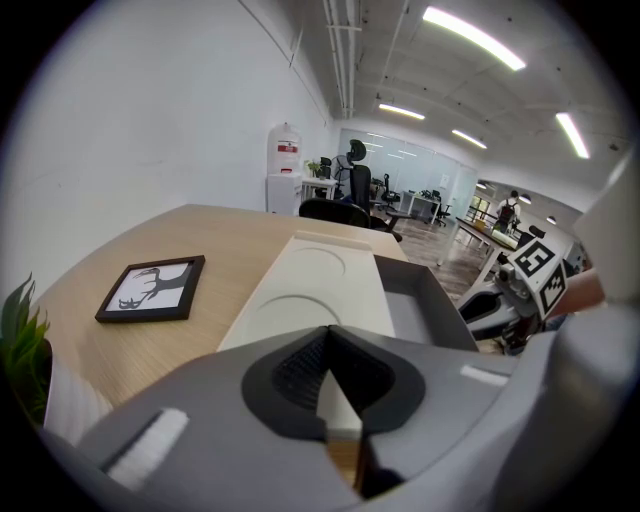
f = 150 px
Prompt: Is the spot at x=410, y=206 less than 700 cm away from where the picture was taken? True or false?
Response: true

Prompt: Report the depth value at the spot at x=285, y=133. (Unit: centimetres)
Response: around 115.1 cm

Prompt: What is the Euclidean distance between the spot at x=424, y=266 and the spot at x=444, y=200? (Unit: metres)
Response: around 5.810 m

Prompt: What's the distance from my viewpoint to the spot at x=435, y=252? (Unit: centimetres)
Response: around 243.8 cm

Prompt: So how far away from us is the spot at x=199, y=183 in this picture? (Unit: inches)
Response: around 26.1 in

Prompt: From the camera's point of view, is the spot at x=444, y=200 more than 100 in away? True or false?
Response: true

